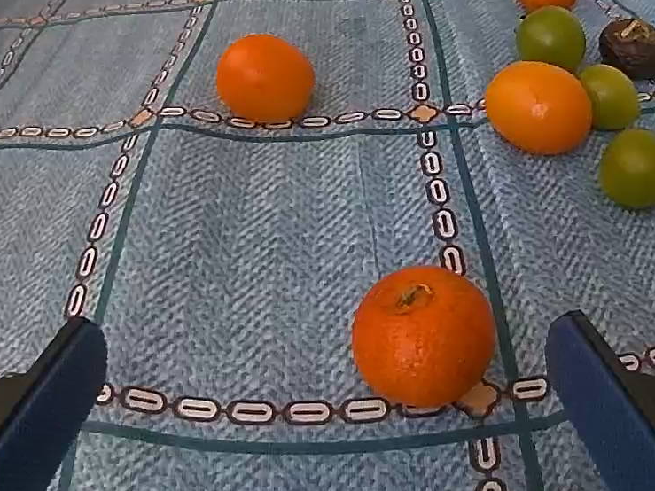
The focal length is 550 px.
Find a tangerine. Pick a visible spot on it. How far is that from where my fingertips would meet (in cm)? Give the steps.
Where the fingertips would meet: at (323, 306), depth ≈ 13.1 cm
Tangerine: at (421, 331), depth ≈ 12.6 cm
Ahead = object depth − fingertip depth = 12.6 − 13.1 = -0.5 cm
Right of the fingertips ≈ 2.4 cm
Down from the fingertips ≈ 0.6 cm
Distance = √(ahead² + right² + down²) = √((-0.5)² + 2.4² + 0.6²) = 2.5 cm
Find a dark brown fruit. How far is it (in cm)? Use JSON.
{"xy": [628, 43], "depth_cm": 23.4}
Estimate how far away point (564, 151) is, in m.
0.21
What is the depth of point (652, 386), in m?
0.07
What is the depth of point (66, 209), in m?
0.20
